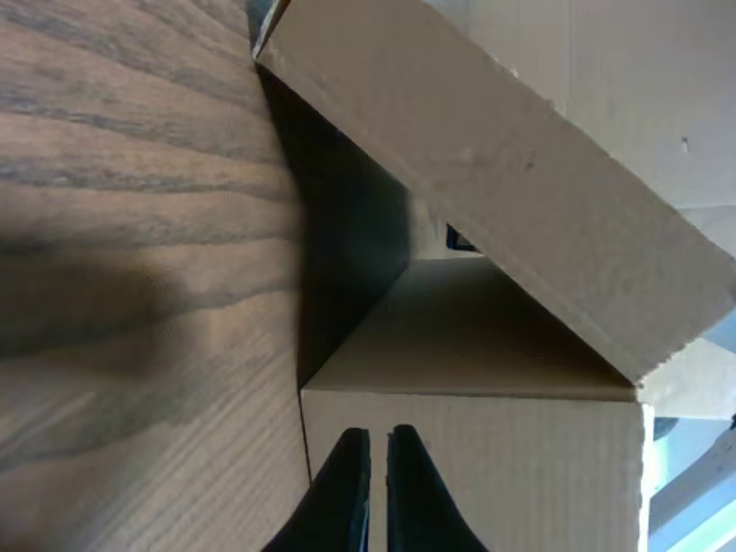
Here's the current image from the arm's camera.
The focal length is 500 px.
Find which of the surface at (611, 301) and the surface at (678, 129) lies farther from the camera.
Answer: the surface at (678, 129)
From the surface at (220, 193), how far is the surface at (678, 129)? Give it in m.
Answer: 0.954 m
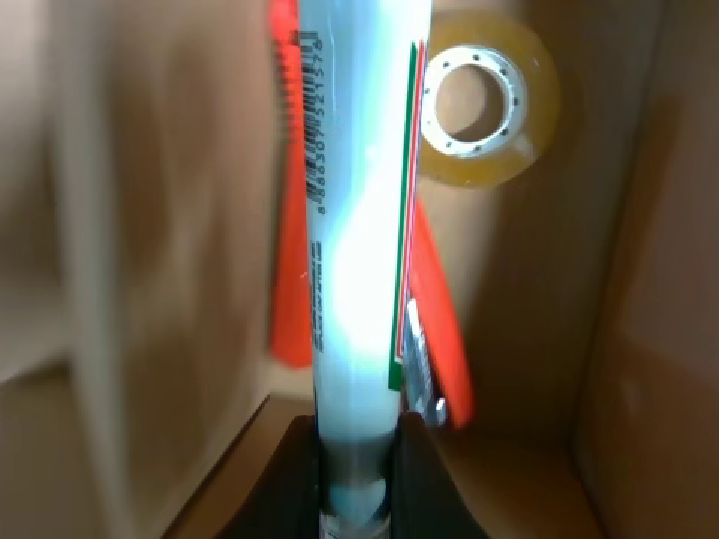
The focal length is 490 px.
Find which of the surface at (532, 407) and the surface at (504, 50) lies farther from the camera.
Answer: the surface at (532, 407)
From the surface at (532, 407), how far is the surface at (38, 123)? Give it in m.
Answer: 0.236 m
